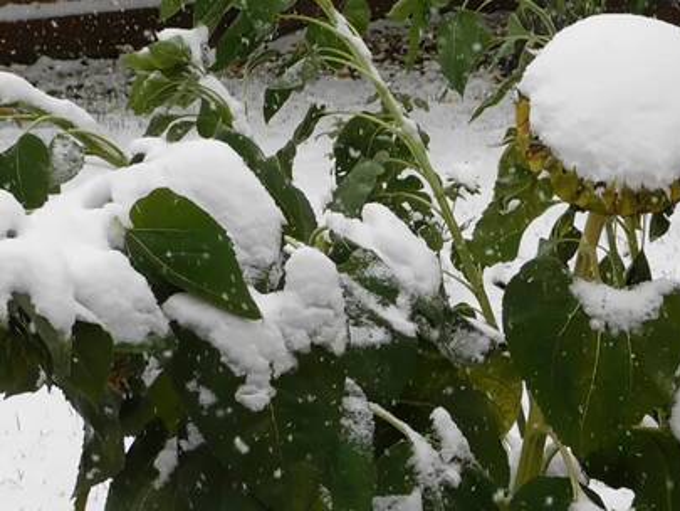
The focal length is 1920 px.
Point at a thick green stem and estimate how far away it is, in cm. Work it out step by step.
Location: (534, 414)
Opposite edges: (517, 488), (598, 215)
Size in pixels = sqrt((598 - 517)^2 + (488 - 215)^2) = 285 px
True size: about 30.8 cm
Depth = focal length * true size / size in pixels = 1920 * 30.8 / 285 = 207.5 cm
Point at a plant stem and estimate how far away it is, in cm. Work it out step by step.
Location: (531, 447)
Opposite edges: (514, 491), (534, 400)
Size in pixels = sqrt((534 - 514)^2 + (491 - 400)^2) = 93 px
True size: about 10.3 cm
Depth = focal length * true size / size in pixels = 1920 * 10.3 / 93 = 212.6 cm
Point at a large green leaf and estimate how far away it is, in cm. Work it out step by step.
Location: (590, 357)
Opposite edges: (504, 300), (665, 405)
Size in pixels = sqrt((665 - 504)^2 + (405 - 300)^2) = 192 px
True size: about 17.8 cm
Depth = focal length * true size / size in pixels = 1920 * 17.8 / 192 = 178.0 cm
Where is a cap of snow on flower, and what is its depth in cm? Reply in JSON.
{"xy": [625, 113], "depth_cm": 171.8}
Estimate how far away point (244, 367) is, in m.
1.581
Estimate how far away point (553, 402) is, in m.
1.790
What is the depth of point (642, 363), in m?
1.768
